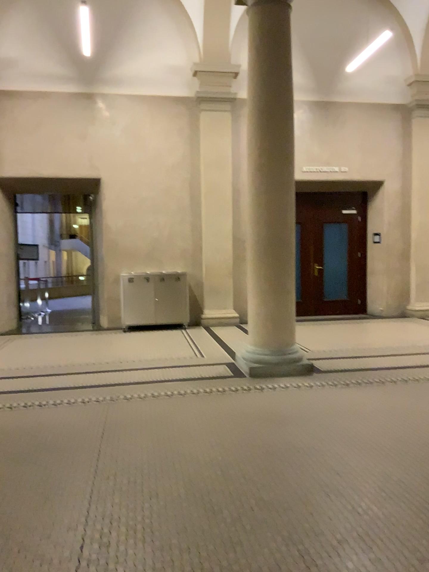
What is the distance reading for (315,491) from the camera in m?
2.60

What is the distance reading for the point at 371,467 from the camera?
9.54ft

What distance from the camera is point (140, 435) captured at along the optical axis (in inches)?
136

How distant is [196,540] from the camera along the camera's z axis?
2176mm

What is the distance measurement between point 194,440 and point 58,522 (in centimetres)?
119

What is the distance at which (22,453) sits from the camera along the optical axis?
10.4 ft

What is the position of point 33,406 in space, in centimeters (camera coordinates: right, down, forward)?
(-159, 112, 420)

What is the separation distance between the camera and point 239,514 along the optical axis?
2395mm

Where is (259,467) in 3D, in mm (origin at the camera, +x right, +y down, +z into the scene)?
(278, 1143, 2906)

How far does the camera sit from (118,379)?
16.3 feet

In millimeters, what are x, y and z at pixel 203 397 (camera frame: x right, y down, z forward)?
(-94, 1086, 4383)

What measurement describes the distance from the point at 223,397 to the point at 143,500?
1895 mm

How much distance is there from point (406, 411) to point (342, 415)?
0.57 m

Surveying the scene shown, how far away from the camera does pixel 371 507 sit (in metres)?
2.45

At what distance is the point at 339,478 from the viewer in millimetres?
2756
